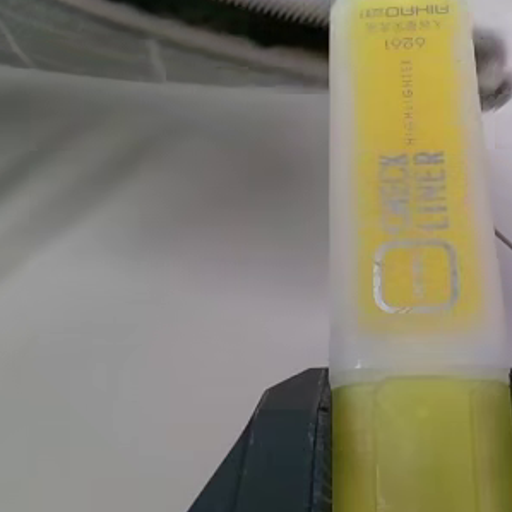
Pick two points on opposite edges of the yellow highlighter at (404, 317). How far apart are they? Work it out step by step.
True size ≈ 2.4 cm
Edges: (332, 318), (502, 317)
Size in the image = √((502 - 332)² + (318 - 317)²) = 170 px
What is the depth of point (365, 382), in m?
0.090
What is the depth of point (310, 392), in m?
0.085
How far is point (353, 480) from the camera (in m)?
0.086
